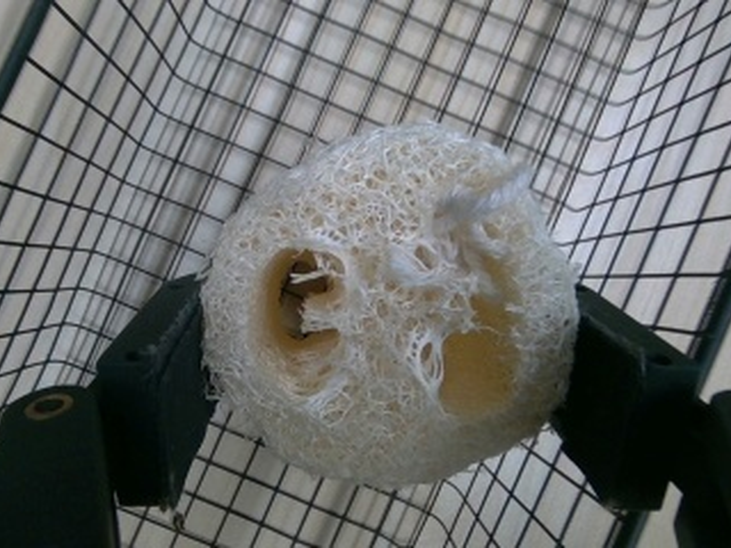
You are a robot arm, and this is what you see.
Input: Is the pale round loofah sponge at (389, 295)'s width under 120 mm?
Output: yes
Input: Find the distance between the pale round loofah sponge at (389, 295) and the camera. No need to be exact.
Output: 78 mm
